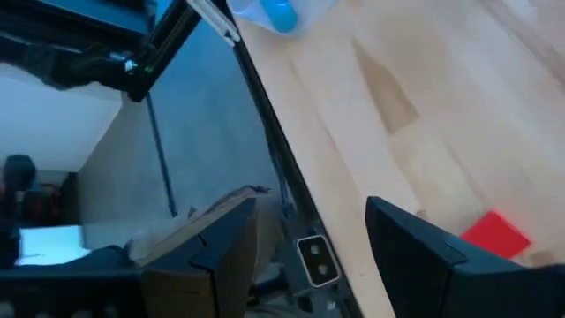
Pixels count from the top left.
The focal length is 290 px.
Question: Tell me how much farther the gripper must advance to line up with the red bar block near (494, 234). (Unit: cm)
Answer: 7 cm

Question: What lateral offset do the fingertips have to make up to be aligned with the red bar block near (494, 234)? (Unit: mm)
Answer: 133 mm right

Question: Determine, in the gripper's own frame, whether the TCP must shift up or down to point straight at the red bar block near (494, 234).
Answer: down

